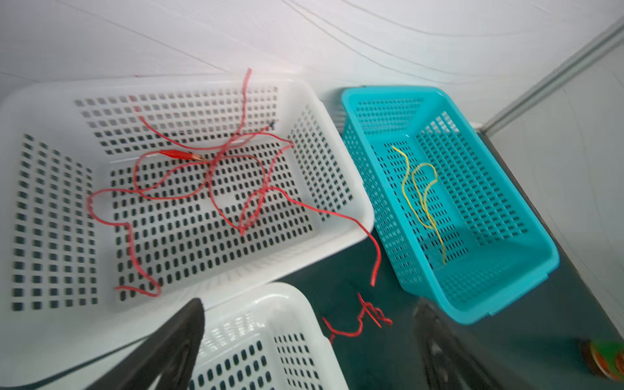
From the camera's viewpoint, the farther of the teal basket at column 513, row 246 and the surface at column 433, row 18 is the teal basket at column 513, row 246.
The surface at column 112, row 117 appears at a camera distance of 28 cm.
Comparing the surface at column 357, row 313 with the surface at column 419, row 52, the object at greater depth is the surface at column 419, row 52.
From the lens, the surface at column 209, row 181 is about 34 cm away.
